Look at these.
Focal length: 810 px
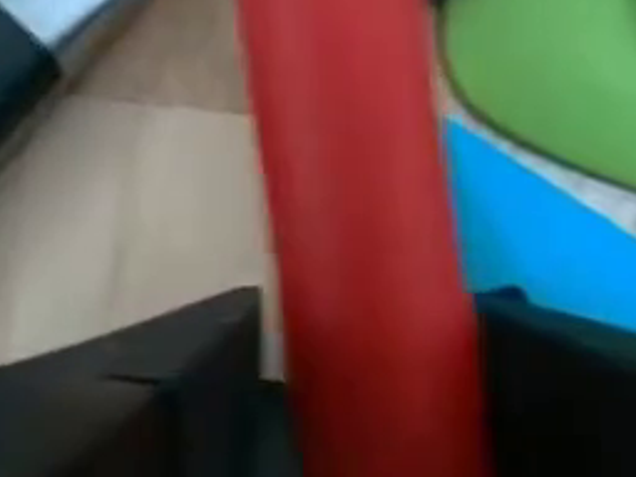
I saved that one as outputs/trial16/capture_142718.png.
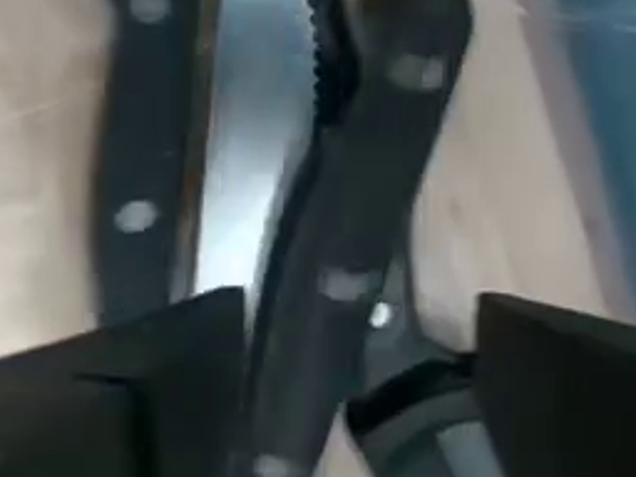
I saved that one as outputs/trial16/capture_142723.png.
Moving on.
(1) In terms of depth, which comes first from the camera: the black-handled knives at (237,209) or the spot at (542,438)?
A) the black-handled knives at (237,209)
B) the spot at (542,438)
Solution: B
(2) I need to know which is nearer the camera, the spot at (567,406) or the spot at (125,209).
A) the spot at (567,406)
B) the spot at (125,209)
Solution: A
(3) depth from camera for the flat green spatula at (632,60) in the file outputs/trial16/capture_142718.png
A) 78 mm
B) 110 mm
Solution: B
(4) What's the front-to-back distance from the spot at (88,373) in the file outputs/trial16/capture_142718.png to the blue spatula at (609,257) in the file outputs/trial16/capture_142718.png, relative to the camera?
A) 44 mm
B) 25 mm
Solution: A
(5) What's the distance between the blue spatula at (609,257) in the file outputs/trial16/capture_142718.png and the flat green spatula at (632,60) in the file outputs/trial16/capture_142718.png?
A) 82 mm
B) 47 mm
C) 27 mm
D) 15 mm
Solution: C
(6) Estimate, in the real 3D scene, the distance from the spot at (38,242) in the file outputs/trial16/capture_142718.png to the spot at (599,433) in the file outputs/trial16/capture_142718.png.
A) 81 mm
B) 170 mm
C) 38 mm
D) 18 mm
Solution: A
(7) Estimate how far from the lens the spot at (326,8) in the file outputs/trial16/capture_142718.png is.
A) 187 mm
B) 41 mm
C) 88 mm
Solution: C
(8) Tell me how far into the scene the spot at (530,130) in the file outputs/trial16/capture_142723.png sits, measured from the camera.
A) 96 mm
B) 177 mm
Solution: B
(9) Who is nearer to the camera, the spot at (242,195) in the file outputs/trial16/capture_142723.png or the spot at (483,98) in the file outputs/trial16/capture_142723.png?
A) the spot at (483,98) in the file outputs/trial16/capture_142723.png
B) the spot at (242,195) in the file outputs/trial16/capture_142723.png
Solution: B
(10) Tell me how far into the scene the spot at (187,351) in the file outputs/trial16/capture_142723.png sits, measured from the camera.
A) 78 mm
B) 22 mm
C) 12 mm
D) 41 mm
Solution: A
